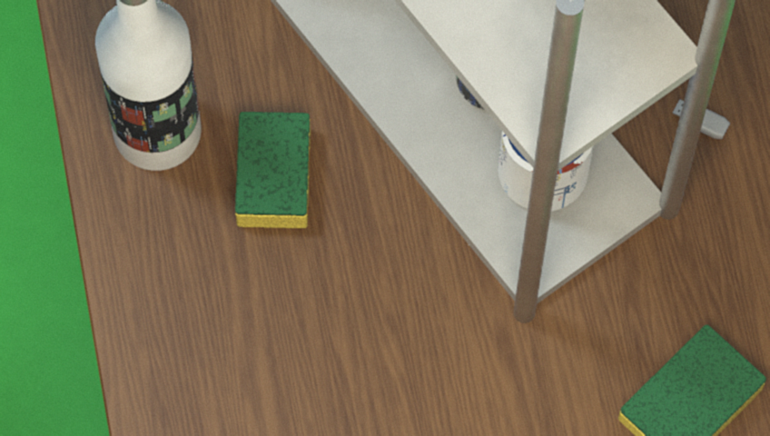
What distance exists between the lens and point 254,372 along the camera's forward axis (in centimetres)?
256.0

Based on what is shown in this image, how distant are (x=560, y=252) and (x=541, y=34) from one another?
0.310 metres

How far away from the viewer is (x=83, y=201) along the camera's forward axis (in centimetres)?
261.5

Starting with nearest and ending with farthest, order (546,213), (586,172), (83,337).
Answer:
(546,213) → (586,172) → (83,337)

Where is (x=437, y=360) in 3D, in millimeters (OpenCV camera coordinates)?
(44, 119, 2565)

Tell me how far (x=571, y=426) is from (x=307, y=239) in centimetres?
27.7

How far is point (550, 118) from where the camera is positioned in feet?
7.101

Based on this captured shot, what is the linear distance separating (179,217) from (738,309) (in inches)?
18.96

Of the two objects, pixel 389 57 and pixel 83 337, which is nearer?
pixel 389 57

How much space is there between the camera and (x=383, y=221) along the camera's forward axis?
102.75 inches

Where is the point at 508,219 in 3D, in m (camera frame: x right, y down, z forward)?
(0.104, 0.001, 2.595)

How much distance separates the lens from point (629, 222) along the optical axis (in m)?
2.595

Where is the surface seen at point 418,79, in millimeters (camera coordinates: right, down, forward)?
(29, -120, 2641)

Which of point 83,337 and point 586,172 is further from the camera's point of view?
point 83,337

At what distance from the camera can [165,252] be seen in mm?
2598

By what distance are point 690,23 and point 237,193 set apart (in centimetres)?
43.2

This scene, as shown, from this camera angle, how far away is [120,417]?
8.352 feet

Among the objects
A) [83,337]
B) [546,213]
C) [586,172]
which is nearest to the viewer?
[546,213]

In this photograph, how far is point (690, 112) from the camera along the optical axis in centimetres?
239.6

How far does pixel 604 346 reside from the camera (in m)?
2.571

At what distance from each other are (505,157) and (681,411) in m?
0.256

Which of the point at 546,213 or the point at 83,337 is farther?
the point at 83,337

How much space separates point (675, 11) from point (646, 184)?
17.3 centimetres
